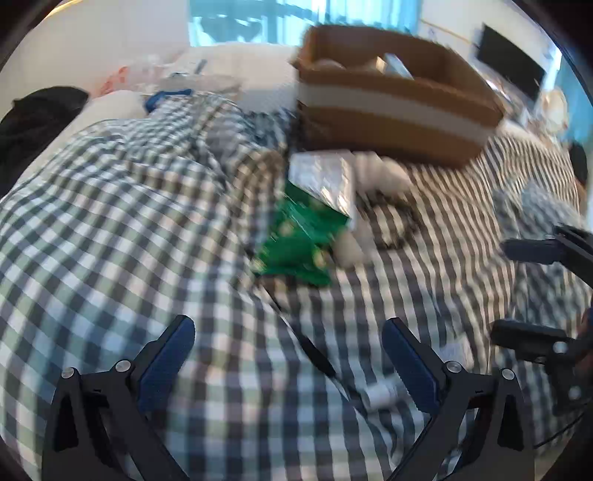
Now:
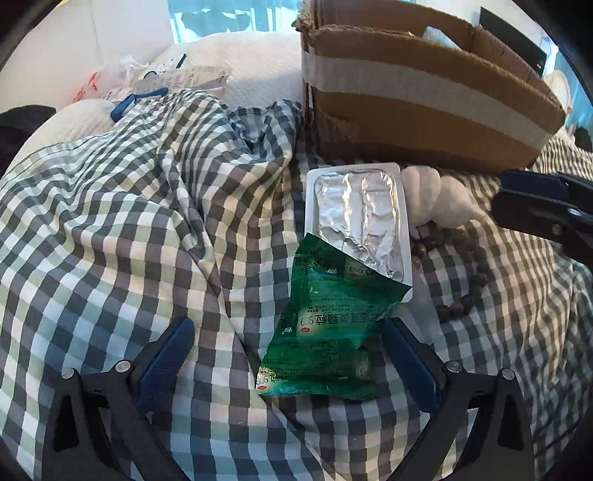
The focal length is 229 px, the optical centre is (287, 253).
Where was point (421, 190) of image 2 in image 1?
[365, 167]
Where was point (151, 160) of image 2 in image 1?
[186, 140]
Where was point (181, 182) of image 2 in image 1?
[210, 155]
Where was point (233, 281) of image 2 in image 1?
[241, 214]
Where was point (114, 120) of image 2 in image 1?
[148, 110]
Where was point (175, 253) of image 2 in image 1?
[212, 189]
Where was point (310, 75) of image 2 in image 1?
[300, 95]
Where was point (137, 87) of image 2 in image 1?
[163, 85]
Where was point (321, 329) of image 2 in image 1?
[293, 231]
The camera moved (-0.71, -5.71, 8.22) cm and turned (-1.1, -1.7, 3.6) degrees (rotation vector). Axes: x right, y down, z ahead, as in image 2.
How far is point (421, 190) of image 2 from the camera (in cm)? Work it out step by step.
Same point in image 1: (365, 167)
Lens distortion: too large to triangulate
Depth by eye ≈ 12.9 cm
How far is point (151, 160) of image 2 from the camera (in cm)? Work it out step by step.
Same point in image 1: (186, 140)
Lens distortion: too large to triangulate
Depth by eye ≈ 16.6 cm
